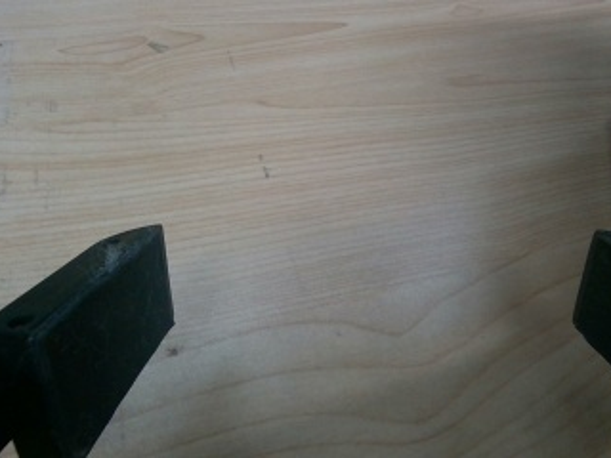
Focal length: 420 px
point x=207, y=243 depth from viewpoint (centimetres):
14
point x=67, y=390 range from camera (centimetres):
6
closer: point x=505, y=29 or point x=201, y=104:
point x=201, y=104
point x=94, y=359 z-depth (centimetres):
7
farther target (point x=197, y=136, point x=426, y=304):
point x=197, y=136
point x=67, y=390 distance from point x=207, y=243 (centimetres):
8
